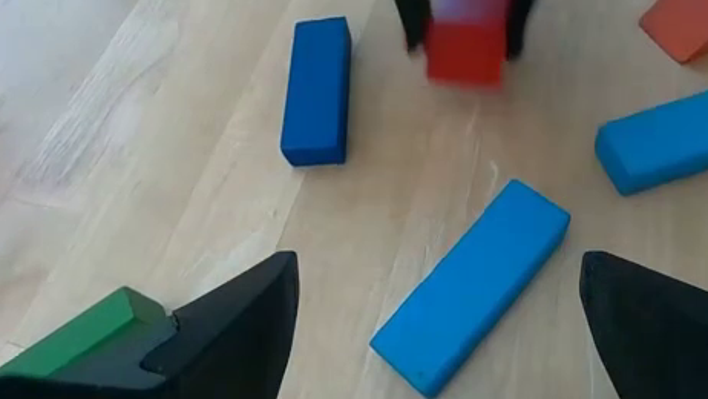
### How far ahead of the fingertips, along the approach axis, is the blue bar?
~4.4cm

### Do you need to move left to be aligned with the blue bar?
no

